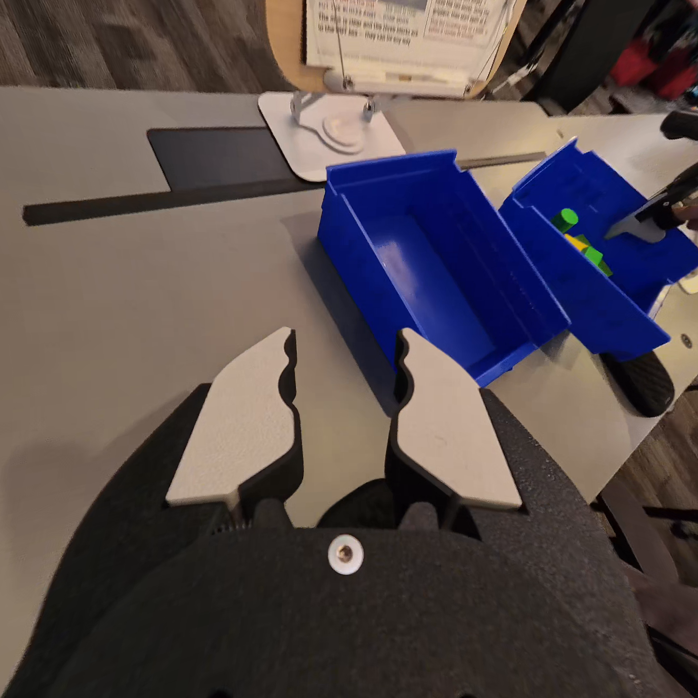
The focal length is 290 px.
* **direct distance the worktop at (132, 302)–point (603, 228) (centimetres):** 71.2
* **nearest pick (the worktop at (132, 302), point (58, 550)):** point (58, 550)
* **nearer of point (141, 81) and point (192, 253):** point (192, 253)
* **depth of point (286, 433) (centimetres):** 7.6
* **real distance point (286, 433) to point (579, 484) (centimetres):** 52.3
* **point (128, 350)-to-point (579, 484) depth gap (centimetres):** 14.0
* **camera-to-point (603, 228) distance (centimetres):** 50.7
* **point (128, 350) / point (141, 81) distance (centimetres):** 162.8
